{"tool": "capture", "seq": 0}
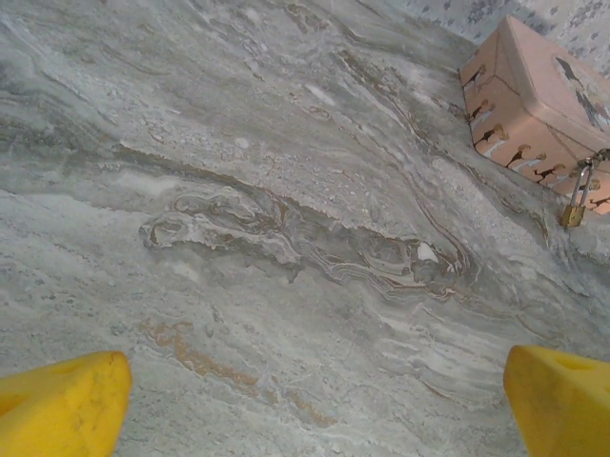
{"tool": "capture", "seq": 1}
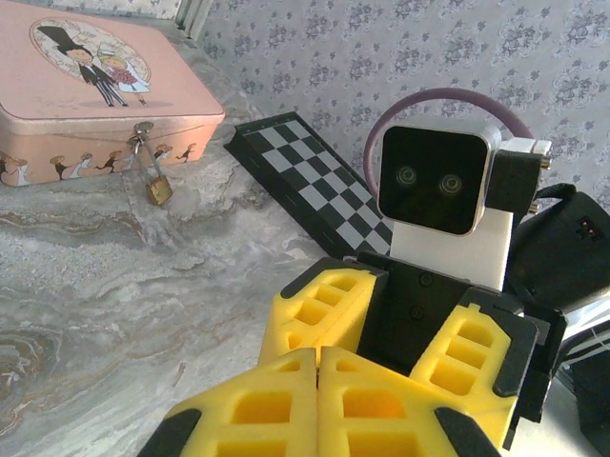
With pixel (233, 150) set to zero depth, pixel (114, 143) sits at -18.3 cm.
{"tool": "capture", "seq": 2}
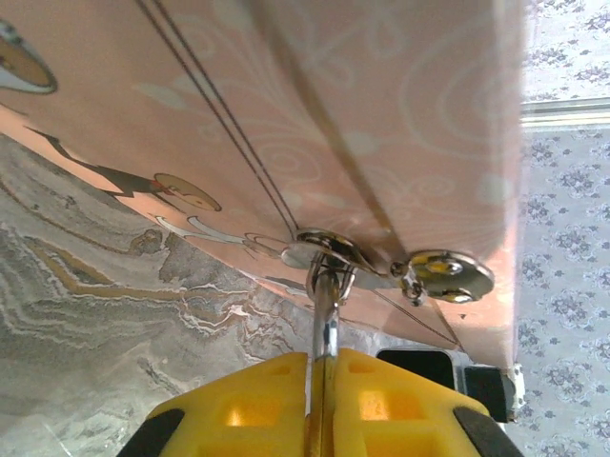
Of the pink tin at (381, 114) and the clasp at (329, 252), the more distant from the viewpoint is the clasp.
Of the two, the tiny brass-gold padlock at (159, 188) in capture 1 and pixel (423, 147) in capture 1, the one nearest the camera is pixel (423, 147) in capture 1.
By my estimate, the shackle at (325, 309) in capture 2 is 8.5 cm from the camera.
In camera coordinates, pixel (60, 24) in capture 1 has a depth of 40.8 cm.
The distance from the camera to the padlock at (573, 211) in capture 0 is 43.9 cm.
